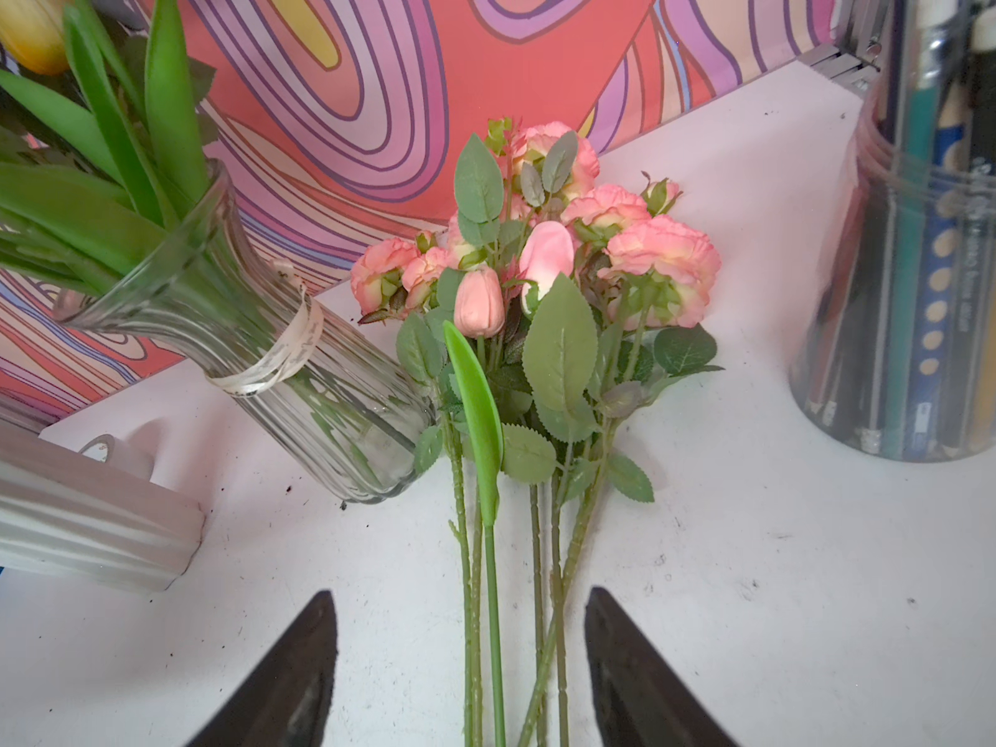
- To tow the green leaf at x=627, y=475 over to the vase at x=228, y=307, which way should the robot drag it, left or right?
- Left
- Should a person facing the camera turn right to look at the vase?
- Yes
- If this photo were turned upside down, which would then appear lower in it: the vase or the green leaf?
- The vase
- Scrolling through this picture from its lower end, which of the green leaf or the vase do you come across first?
- The green leaf
